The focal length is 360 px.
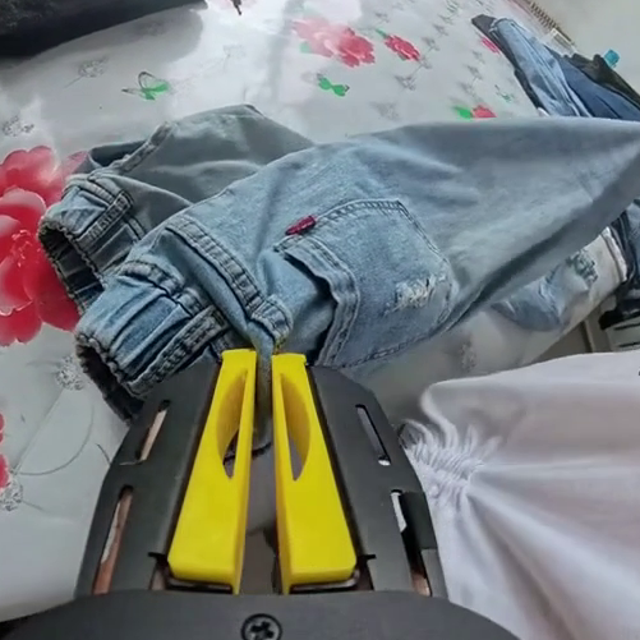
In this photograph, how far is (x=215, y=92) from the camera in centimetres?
38.4

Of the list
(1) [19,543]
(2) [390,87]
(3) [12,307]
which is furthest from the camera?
(2) [390,87]

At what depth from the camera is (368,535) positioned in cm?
6.4

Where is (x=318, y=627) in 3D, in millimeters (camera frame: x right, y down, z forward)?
(2, 48, 43)

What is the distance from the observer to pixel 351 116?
465 millimetres

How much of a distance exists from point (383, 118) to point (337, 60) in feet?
0.423

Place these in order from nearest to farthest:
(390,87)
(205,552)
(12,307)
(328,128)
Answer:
(205,552), (12,307), (328,128), (390,87)

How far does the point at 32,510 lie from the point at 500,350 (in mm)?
555

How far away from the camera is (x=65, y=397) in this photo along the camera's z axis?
0.797 ft

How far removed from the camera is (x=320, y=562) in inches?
2.31

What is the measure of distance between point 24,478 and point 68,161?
30.4 cm

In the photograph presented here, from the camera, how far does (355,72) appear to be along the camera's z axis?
50.6cm

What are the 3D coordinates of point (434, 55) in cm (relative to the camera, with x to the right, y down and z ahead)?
(26.1, -56.2, 64.3)

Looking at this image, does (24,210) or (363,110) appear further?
(363,110)

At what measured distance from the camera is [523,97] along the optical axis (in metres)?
0.788

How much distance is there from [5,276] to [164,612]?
335mm

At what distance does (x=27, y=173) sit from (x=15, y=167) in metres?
0.017

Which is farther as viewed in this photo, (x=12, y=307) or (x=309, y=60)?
(x=309, y=60)

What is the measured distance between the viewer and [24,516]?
0.197m

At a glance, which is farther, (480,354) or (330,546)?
(480,354)

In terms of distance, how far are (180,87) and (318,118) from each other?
17.9 centimetres

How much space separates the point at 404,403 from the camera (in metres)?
0.369

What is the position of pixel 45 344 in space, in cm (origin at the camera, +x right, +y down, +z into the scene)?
(-23.1, 1.6, 24.6)
